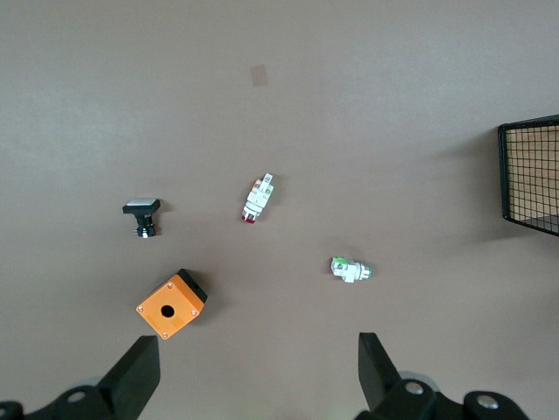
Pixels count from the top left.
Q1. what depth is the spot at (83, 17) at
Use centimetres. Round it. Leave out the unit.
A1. 51

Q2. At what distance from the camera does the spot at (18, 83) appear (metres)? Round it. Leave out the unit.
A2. 0.53

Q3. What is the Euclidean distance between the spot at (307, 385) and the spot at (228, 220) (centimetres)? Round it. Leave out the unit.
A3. 34

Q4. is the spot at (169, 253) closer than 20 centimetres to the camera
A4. no

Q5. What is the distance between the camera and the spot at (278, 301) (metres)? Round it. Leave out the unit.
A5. 0.60

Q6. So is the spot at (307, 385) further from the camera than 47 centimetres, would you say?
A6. yes

